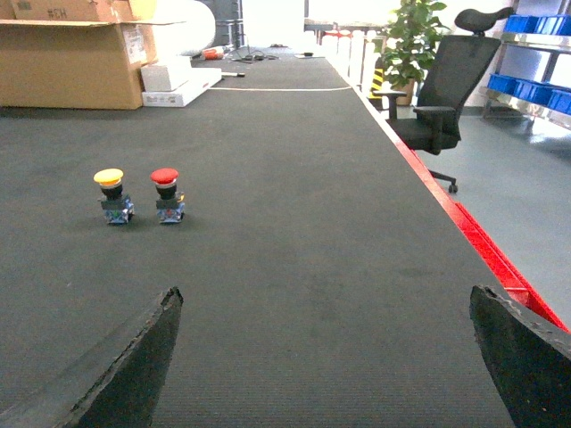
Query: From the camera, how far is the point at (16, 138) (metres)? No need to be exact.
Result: 0.90 m
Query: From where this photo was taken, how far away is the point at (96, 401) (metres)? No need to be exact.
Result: 0.06 m
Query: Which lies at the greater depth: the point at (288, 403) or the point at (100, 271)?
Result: The point at (100, 271)
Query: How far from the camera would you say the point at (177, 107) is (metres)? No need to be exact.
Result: 1.17 m
